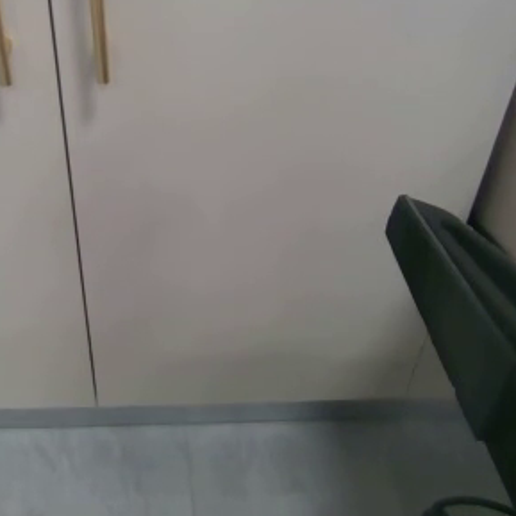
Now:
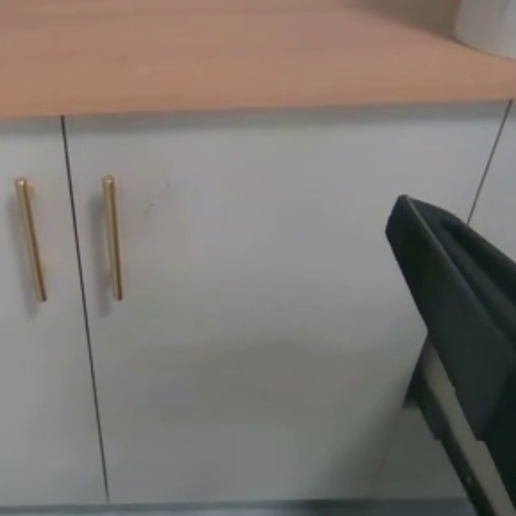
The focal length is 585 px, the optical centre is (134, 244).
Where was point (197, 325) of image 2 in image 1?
[201, 140]
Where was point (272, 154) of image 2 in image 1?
out of view
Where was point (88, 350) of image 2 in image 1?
[67, 178]
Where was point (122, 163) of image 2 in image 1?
out of view
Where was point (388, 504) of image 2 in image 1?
[422, 417]
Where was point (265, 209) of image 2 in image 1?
out of view
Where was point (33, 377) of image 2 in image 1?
[1, 219]
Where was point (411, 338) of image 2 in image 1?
[464, 164]
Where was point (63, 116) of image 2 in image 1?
out of view
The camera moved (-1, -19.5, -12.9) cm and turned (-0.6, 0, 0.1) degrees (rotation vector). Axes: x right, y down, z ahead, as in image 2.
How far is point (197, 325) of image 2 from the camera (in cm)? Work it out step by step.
Match in image 1: (201, 140)
Lens distortion: small
Corrected for the turn = (201, 140) rotated by (0.6, 0, -0.1) degrees = (201, 134)
Shift in y = 134 - 325 = -191 px
Pixels from centre = 134 - 244 = -110 px
Depth = (focal length × move down - pixels from centre × move ahead) / shift = (585 × (-19.5) - (-110) × (-12.9)) / (-191) = (-11407.5 - 1419) / (-191) = -12826.5 / (-191) = 67.2 cm
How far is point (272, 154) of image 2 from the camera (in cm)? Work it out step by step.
Match in image 1: out of view, so can't triangulate
Depth ≈ 53.3 cm
